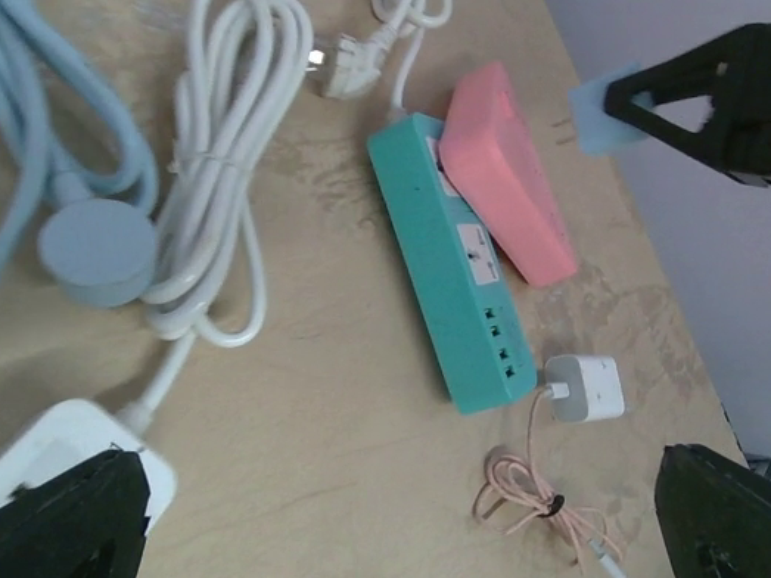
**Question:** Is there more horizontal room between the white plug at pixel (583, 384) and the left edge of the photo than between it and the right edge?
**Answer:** Yes

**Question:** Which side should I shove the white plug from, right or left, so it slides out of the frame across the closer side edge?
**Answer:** Left

